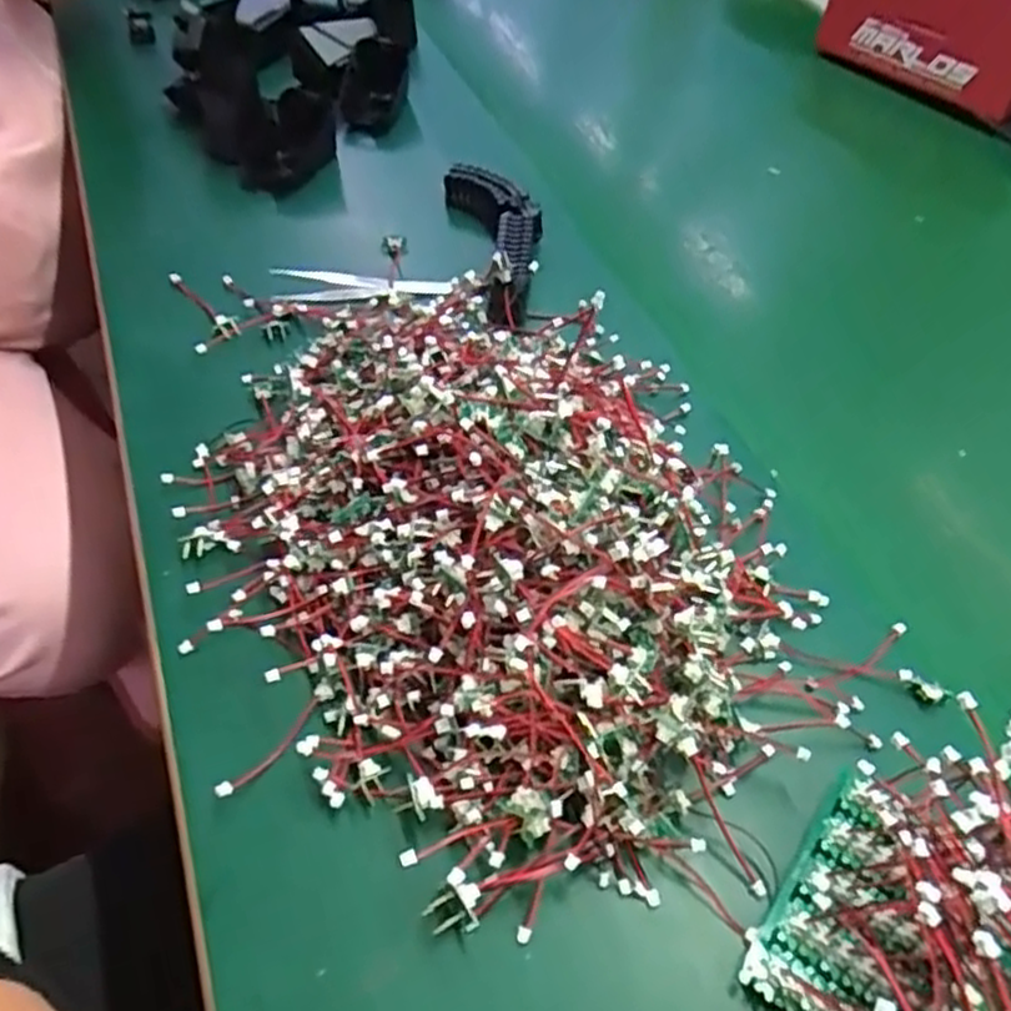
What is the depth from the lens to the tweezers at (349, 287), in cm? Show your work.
Opposite edges: (270, 274), (452, 284)
True size across the line of sight ≈ 10.6 cm
Size in pixels = √((452 - 270)² + (284 - 274)²) = 182 px
Focal length ≈ 880 px
Depth = focal length · true size / size in pixels = 880 · 10.6 / 182 = 51.3 cm
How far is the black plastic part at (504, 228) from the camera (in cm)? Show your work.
Opposite edges: (460, 163), (520, 327)
True size across the line of sight ≈ 10.7 cm
Size in pixels = √((520 - 460)² + (327 - 163)²) = 175 px
Depth = focal length · true size / size in pixels = 880 · 10.7 / 175 = 53.8 cm
